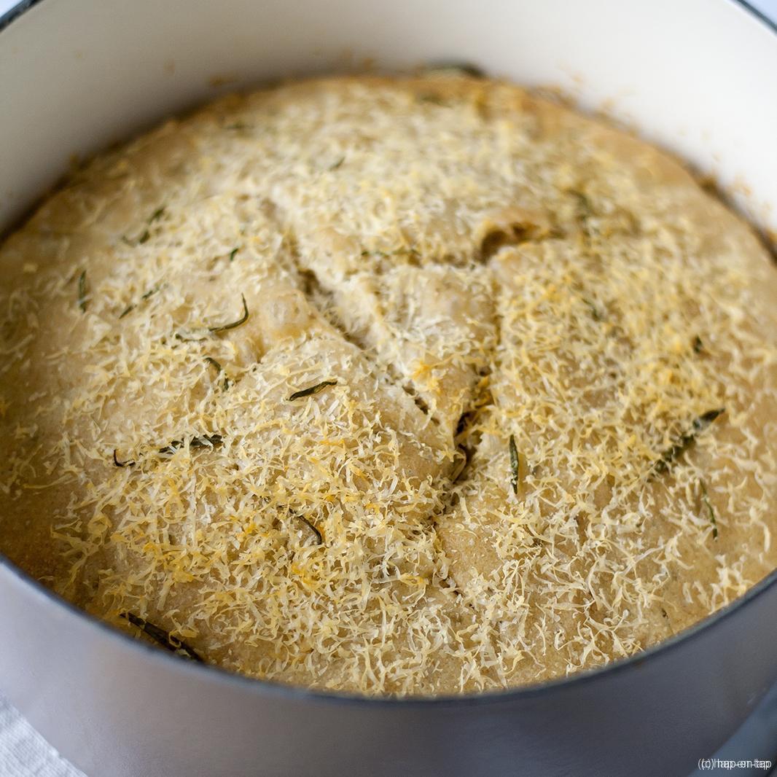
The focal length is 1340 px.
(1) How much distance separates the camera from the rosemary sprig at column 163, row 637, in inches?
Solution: 14.4 in.
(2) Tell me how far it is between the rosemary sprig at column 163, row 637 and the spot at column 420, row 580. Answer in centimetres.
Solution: 7.2 cm.
